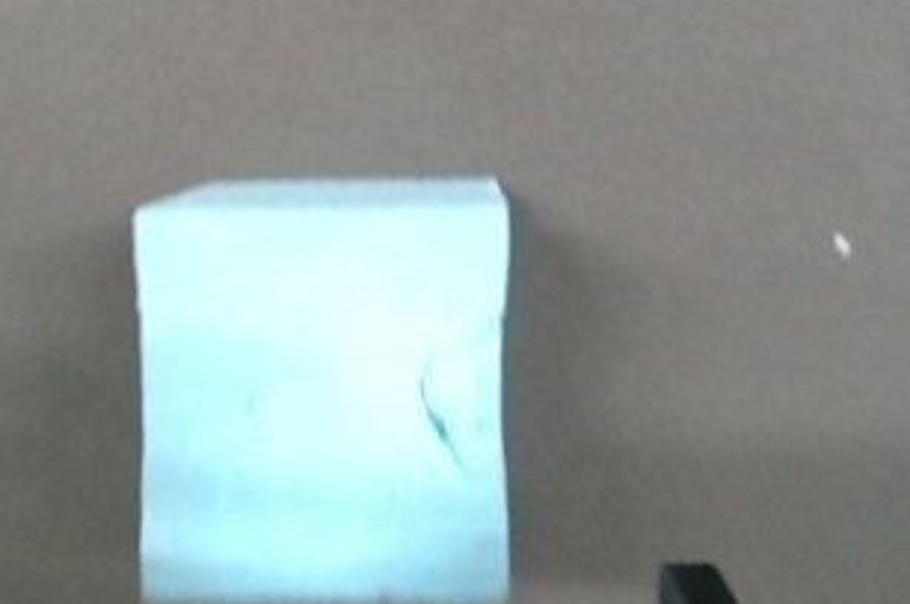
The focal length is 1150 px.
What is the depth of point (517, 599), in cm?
23.7
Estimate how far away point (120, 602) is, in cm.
24.0
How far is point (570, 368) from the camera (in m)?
0.233
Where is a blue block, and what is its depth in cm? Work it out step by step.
Location: (324, 315)
Edge pixels: (143, 395), (499, 395)
Size in the image = 499 - 143 = 356 px
Real size ~ 5.6 cm
Depth = focal length * real size / size in the image = 1150 * 5.6 / 356 = 18.1 cm
